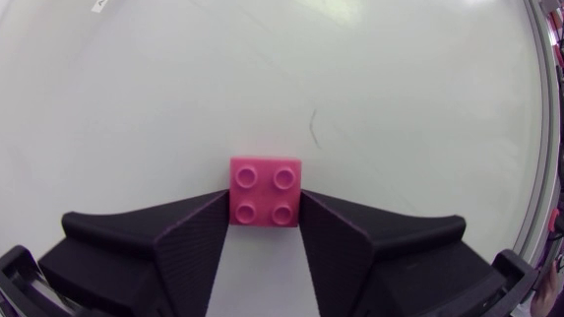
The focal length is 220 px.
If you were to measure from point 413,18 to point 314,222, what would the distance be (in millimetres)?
150

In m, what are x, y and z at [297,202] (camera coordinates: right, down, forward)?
(0.007, 0.020, 0.099)

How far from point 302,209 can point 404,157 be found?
7.2 cm

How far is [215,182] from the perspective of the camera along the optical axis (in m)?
0.114

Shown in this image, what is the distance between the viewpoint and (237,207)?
9.5 cm

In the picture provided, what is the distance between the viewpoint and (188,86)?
0.110 m

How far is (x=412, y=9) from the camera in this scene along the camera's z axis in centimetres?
11.4

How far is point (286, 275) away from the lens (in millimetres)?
121

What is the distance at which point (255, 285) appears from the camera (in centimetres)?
12.1

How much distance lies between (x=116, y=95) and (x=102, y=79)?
20 mm

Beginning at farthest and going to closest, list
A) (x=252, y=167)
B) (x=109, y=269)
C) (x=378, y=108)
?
(x=378, y=108)
(x=252, y=167)
(x=109, y=269)

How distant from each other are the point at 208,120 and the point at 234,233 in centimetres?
6.4

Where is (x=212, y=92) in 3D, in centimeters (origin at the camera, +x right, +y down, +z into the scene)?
(-3.7, -3.5, 11.1)

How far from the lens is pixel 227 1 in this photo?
107 millimetres

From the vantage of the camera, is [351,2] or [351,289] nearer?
[351,289]

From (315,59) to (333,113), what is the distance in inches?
1.24

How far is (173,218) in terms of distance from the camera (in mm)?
55

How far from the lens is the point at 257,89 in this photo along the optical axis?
0.368 ft

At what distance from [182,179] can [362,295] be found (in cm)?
10.3

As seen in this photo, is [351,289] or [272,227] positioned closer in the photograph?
[351,289]

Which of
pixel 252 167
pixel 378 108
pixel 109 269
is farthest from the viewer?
pixel 378 108

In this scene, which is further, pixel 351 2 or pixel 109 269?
pixel 351 2

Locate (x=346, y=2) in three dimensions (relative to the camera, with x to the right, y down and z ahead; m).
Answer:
(0.043, -0.096, 0.111)
